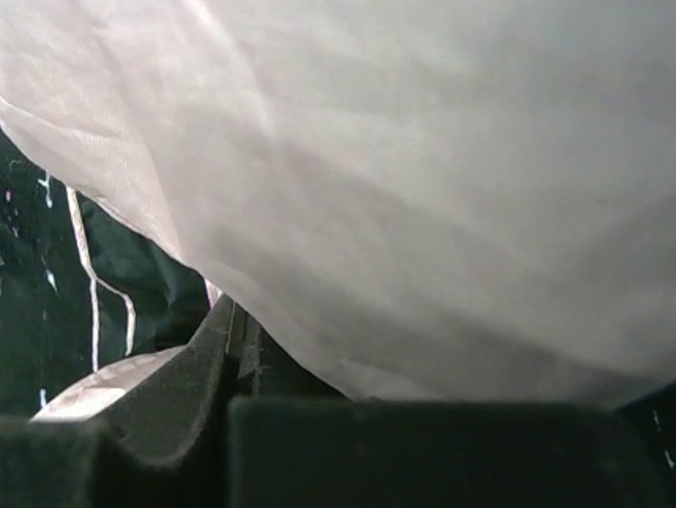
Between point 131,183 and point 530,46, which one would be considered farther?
point 131,183

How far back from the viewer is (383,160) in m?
0.12

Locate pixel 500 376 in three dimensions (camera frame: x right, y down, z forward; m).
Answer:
(0.028, 0.021, 0.123)

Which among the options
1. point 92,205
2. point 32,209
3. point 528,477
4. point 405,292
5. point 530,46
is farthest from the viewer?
point 32,209

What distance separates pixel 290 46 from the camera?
0.423ft

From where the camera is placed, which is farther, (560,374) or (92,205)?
(92,205)

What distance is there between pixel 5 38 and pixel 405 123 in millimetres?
114

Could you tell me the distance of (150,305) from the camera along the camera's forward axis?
7.44 inches

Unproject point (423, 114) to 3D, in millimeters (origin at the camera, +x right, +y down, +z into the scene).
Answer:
(14, -24, 117)

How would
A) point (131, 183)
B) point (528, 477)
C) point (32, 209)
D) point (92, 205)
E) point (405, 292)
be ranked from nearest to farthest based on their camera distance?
1. point (528, 477)
2. point (405, 292)
3. point (131, 183)
4. point (92, 205)
5. point (32, 209)

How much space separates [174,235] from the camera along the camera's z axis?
0.16 meters

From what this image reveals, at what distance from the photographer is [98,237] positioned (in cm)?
19.7

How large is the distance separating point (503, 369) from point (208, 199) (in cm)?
7.0

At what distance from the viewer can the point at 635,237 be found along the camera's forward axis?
103 millimetres

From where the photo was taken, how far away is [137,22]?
0.15 meters

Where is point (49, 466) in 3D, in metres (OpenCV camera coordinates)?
(-0.014, 0.010, 0.032)

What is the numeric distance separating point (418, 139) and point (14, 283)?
0.19 meters

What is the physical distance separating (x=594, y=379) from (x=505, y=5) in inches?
2.36

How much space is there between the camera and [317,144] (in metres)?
0.13

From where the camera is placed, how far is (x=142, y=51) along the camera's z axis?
14.9cm

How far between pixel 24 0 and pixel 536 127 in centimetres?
12.9
